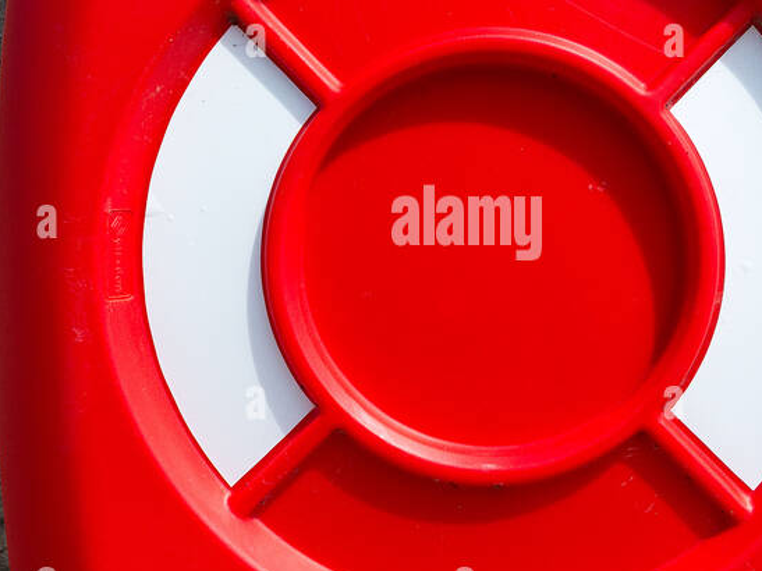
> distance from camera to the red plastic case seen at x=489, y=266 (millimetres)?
Around 1210 mm.
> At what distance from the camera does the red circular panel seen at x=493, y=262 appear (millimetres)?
It's 1210 mm away.
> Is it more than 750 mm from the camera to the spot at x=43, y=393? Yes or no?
yes
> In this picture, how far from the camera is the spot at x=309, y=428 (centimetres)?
The depth is 121.6 cm.
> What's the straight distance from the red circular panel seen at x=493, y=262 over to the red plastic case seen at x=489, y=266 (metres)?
roughly 0.004 m
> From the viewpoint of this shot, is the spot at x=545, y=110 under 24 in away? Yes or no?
no
